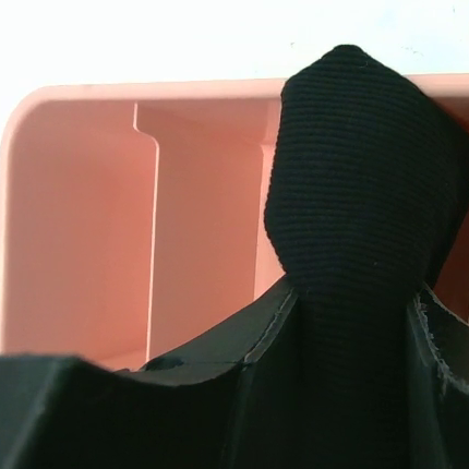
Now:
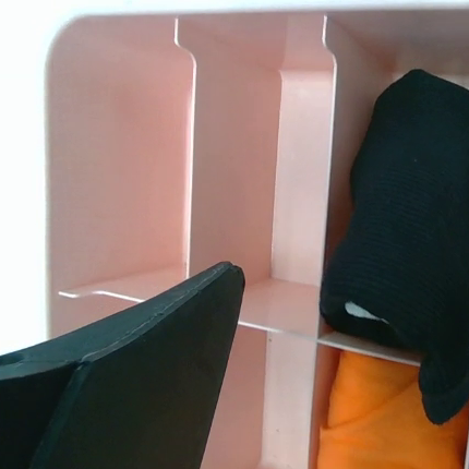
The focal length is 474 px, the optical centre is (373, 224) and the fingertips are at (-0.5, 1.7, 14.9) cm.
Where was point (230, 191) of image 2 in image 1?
[200, 269]
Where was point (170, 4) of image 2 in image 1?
[128, 91]
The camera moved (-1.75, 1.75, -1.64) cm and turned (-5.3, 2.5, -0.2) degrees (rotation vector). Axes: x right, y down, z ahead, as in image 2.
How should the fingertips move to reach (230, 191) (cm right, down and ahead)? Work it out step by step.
Match in image 1: (200, 269)
Lens distortion: small
With the camera's turn undone = (200, 269) rotated by (5.3, -2.5, 0.2) degrees = (177, 225)
Disparity in x = 177 - 230 = -53 px
Pixels from centre = 177 - 373 = -196 px
Depth = (focal length * move right - pixels from centre * move ahead) / disparity = (474 * (-1.75) - (-196) * (-1.64)) / (-53) = (-829.5 - 321.44) / (-53) = -1150.94 / (-53) = 21.7 cm
Right of the camera = (x - centre x) * depth / focal length = (230 - 373) * 21.7 / 474 = -6.5 cm
Down from the camera = (y - centre y) * depth / focal length = (191 - 224) * 21.7 / 474 = -1.5 cm
Offset = (right, down, depth) - fingertips = (-6.5, -1.5, 21.7) - (-0.5, 1.7, 14.9) = (-6.0, -3.2, 6.8) cm
Between the fingers? no
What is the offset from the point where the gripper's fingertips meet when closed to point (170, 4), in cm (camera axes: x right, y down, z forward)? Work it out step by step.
Match in image 1: (128, 91)
Lens distortion: small
With the camera's turn undone = (128, 91) rotated by (5.3, -2.5, 0.2) degrees = (93, 37)
Disparity in x = 93 - 170 = -77 px
Pixels from centre = 93 - 373 = -280 px
Depth = (focal length * move right - pixels from centre * move ahead) / disparity = (474 * (-1.75) - (-280) * (-1.64)) / (-77) = (-829.5 - 459.2) / (-77) = -1288.7 / (-77) = 16.7 cm
Right of the camera = (x - centre x) * depth / focal length = (170 - 373) * 16.7 / 474 = -7.2 cm
Down from the camera = (y - centre y) * depth / focal length = (4 - 224) * 16.7 / 474 = -7.8 cm
Offset = (right, down, depth) - fingertips = (-7.2, -7.8, 16.7) - (-0.5, 1.7, 14.9) = (-6.7, -9.5, 1.8) cm
Between the fingers? no
